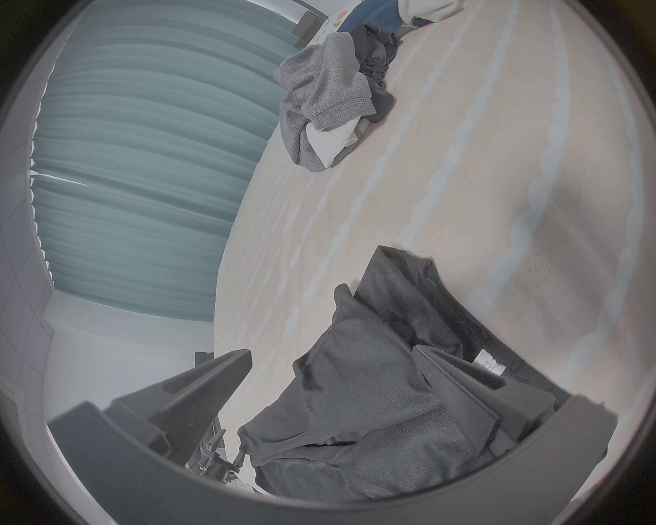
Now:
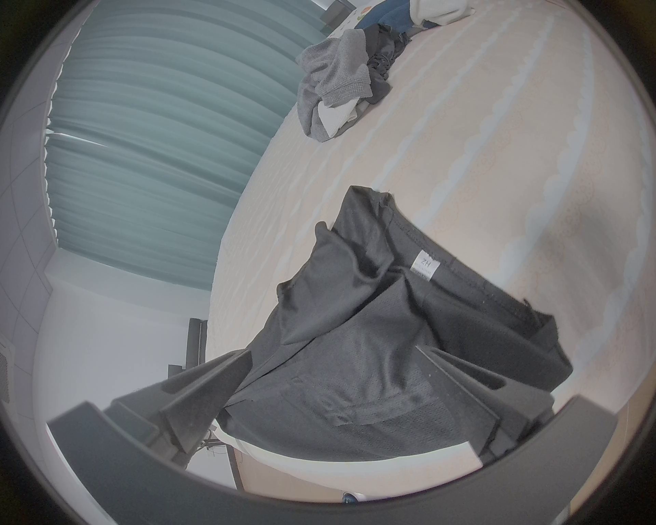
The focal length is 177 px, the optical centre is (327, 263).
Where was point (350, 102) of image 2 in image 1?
[348, 123]
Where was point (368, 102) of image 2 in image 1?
[369, 120]
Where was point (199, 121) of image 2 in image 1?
[181, 152]
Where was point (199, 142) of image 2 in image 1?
[184, 174]
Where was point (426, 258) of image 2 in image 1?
[489, 361]
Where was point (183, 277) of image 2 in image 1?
[184, 312]
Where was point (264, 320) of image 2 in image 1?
[278, 387]
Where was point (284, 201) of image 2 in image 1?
[280, 244]
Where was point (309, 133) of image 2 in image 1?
[298, 161]
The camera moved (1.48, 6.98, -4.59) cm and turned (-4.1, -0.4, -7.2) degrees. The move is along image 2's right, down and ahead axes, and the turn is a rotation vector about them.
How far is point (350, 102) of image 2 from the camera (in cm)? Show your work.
Same point in image 1: (348, 123)
Lens distortion: too large to triangulate
Estimated depth ≈ 21.6 cm
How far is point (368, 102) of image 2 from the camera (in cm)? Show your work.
Same point in image 1: (369, 120)
Lens distortion: too large to triangulate
Estimated depth ≈ 23.1 cm
